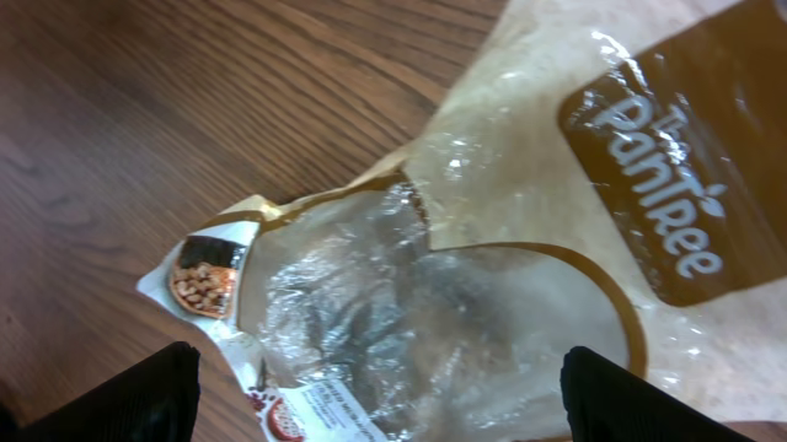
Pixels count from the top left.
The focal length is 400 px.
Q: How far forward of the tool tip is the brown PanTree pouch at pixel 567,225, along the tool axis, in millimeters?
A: 33
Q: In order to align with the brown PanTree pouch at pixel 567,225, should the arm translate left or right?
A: right
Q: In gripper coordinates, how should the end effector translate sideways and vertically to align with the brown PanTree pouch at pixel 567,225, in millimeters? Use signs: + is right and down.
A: [51, -21]
